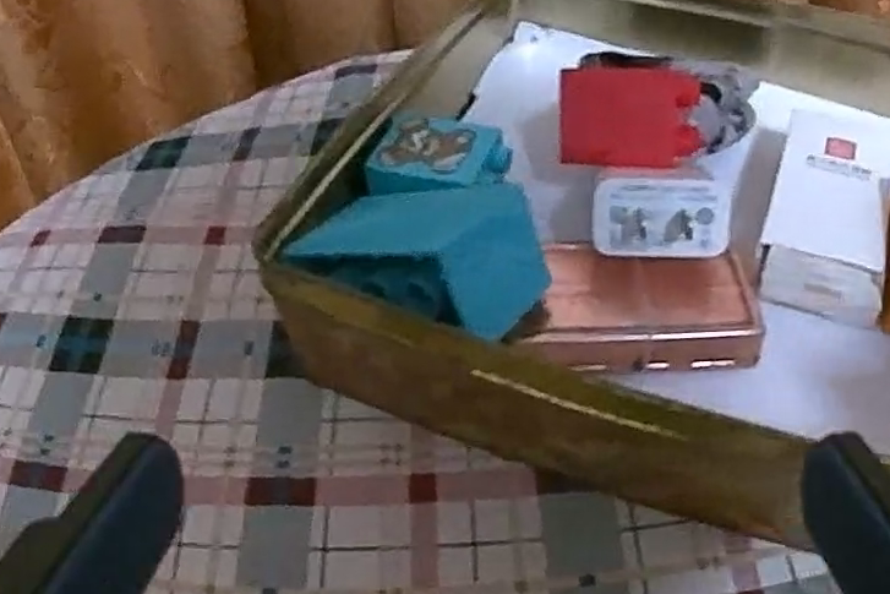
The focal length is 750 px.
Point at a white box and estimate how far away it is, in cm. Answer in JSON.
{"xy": [824, 211], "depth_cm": 22.2}
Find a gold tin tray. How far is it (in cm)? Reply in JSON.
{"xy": [708, 468], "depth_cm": 16.5}
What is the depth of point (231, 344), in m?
0.24
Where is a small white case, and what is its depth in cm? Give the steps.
Pixel: (659, 219)
Edges: (591, 214), (730, 218)
Size in the image = sqrt((730 - 591)**2 + (218 - 214)**2) = 139 px
Real size ~ 4.0 cm
Distance = focal length * real size / size in the image = 750 * 4.0 / 139 = 21.6 cm
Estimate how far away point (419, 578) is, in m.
0.18
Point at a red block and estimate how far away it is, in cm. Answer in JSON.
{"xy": [622, 119], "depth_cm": 23.7}
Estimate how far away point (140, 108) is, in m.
0.51
